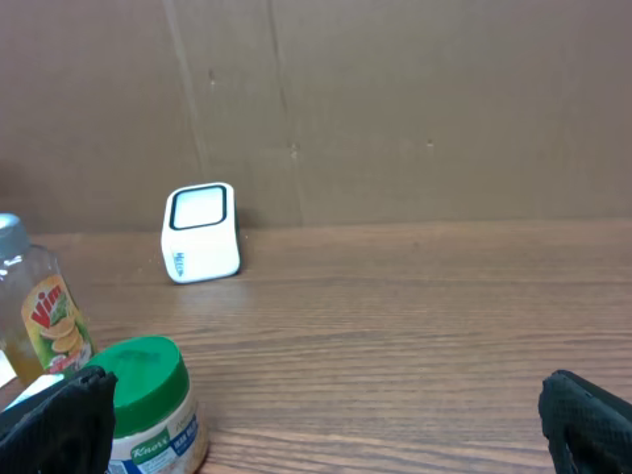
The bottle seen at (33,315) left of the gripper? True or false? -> true
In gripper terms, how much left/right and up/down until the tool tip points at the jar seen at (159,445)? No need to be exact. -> left: 4 inches; down: 6 inches
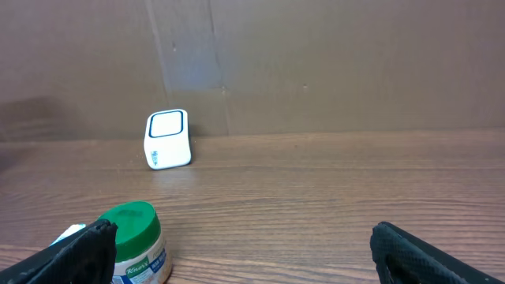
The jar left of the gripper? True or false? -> true
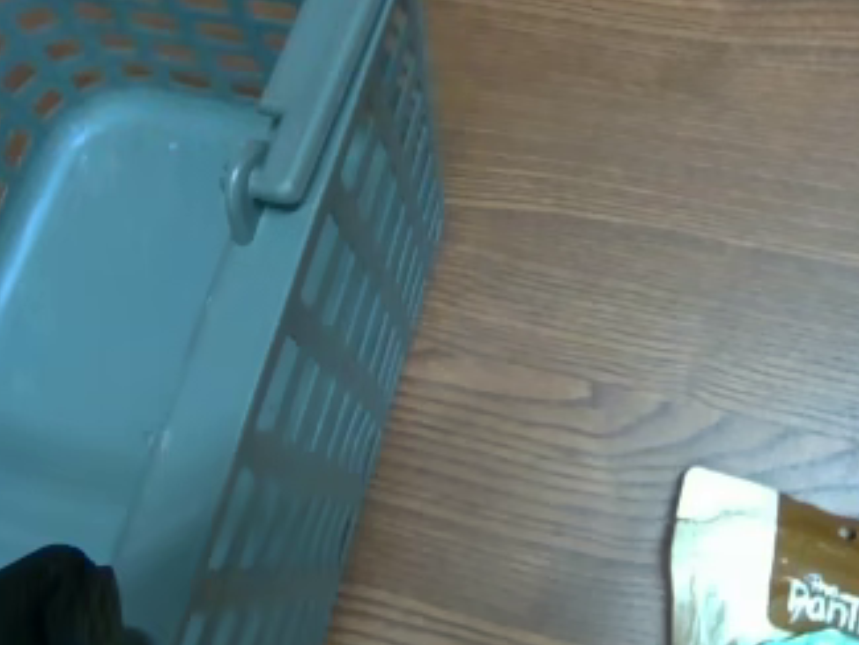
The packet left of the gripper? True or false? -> false
